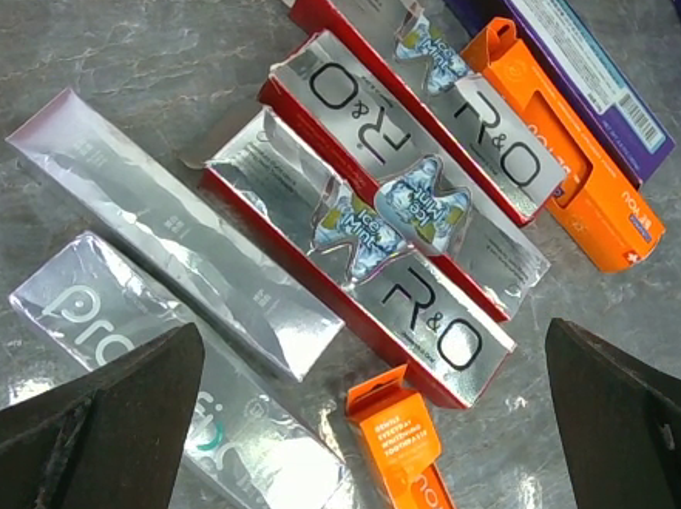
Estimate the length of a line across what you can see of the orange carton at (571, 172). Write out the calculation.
Physical size: about 17.4 cm
Endpoints: (474, 41), (638, 261)
Size in pixels = sqrt((638 - 474)^2 + (261 - 41)^2) = 274 px
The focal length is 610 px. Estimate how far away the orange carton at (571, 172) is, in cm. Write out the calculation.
Depth = focal length * physical size / size in pixels = 610 * 17.4 / 274 = 38.7 cm
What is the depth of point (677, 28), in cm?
48.7
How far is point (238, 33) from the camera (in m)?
0.351
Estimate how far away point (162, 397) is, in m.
0.125
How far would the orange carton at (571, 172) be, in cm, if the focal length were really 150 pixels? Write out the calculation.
Depth = focal length * physical size / size in pixels = 150 * 17.4 / 274 = 9.5 cm
